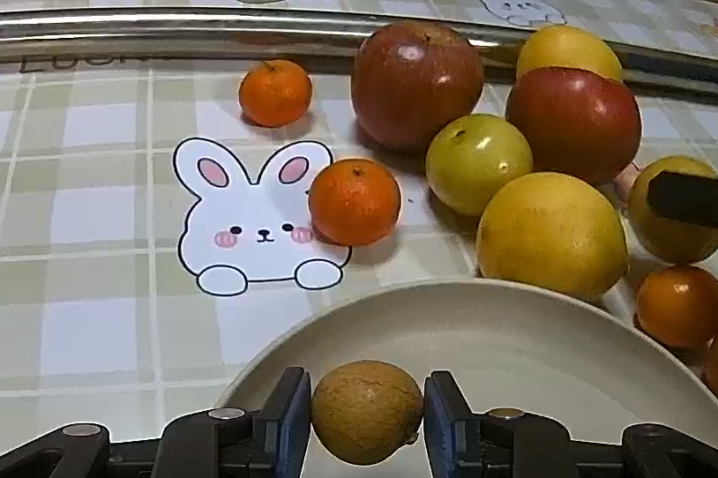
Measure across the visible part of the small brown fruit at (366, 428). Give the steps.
True span ~ 2.4 cm
Edges: (366, 360), (366, 466)
Apparent span = 466 - 360 = 106 px
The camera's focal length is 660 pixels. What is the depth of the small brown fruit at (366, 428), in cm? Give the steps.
Distance = focal length * true span / apparent span = 660 * 2.4 / 106 = 14.9 cm
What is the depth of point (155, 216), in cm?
26.8
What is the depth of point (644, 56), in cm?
41.0
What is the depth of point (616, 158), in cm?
29.9
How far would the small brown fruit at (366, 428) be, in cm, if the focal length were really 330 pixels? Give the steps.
Distance = focal length * true span / apparent span = 330 * 2.4 / 106 = 7.5 cm
